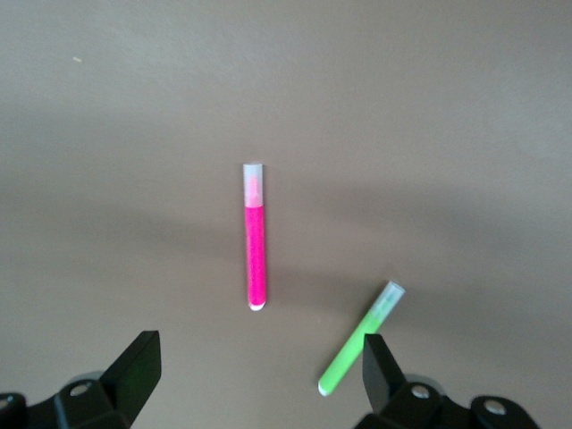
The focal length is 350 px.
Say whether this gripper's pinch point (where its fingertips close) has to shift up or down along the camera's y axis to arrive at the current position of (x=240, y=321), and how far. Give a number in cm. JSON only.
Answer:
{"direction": "down", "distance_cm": 4.1}

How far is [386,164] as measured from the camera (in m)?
0.282

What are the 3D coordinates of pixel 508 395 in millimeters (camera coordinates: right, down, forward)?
(210, 172, 328)

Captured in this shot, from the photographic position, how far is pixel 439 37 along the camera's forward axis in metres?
0.255

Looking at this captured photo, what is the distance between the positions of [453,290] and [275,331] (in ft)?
0.546

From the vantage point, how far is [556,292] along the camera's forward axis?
0.979 feet

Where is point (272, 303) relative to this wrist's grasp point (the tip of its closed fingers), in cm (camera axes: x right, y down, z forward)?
(-0.4, 2.2, 15.9)

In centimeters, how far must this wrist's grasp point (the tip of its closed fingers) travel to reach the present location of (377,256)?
16.6

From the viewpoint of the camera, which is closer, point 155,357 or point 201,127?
point 155,357

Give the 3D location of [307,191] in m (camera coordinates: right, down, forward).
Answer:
(0.016, -0.020, 0.292)

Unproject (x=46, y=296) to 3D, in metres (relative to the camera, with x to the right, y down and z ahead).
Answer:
(-0.240, 0.080, 0.340)

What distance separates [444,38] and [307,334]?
27.3cm

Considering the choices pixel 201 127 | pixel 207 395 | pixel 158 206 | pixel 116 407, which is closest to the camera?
pixel 116 407

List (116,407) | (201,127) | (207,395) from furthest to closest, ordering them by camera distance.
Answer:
(207,395), (201,127), (116,407)

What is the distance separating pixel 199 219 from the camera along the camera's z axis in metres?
0.307

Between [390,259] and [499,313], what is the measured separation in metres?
0.111

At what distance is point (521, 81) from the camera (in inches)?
10.18

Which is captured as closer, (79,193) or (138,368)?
(138,368)

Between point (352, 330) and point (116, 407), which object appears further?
point (352, 330)

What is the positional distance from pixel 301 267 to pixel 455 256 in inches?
5.25

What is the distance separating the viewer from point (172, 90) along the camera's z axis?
280 mm

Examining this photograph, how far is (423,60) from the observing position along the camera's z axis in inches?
10.24

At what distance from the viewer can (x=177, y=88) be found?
0.279m

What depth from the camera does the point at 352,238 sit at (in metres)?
0.300

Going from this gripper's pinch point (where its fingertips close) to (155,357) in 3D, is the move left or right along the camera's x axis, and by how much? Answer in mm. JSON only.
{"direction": "left", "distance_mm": 45}

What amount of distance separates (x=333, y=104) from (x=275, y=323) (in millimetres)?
204

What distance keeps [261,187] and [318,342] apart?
6.25 inches
